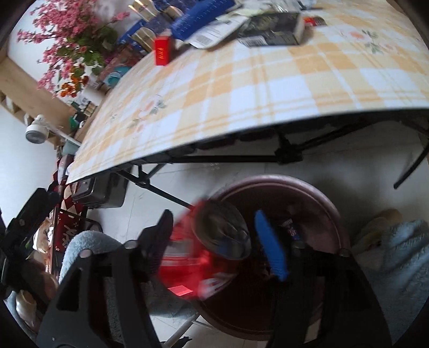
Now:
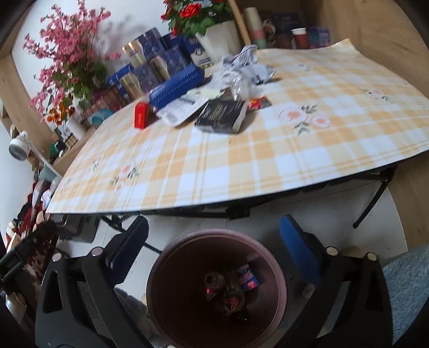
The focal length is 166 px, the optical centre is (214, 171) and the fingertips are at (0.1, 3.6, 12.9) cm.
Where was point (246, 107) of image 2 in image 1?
[302, 19]
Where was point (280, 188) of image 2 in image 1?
[382, 106]
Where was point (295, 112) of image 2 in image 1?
[357, 33]
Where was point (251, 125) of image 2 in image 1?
[313, 39]
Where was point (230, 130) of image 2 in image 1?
[290, 38]
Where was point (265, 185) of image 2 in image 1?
[364, 100]
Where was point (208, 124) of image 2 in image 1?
[257, 35]
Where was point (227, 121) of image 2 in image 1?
[283, 29]
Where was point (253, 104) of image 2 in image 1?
[307, 21]
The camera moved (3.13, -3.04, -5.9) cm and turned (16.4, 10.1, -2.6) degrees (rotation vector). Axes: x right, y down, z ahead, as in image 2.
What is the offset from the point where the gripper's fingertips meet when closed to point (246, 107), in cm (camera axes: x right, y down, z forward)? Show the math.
Same point in image 1: (302, 19)
Lens distortion: too large to triangulate
Estimated depth: about 20.4 cm
Right of the camera: about 4.2 cm
Down from the camera: about -8.5 cm
From the fingertips = (right, down, depth) - fingertips = (4.2, -8.5, 20.4) - (0.1, 3.6, 12.9) = (4.1, -12.1, 7.5) cm
Between the fingers? no
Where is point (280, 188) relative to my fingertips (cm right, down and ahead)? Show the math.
Same point in image 1: (382, 106)
Lens distortion: too large to triangulate
Estimated depth: about 13.5 cm
Right of the camera: about 5.7 cm
Down from the camera: about 1.5 cm
From the fingertips = (right, down, depth) - fingertips = (5.7, 1.5, 13.5) - (0.1, 3.6, 12.9) = (5.6, -2.1, 0.6) cm
Between the fingers? no
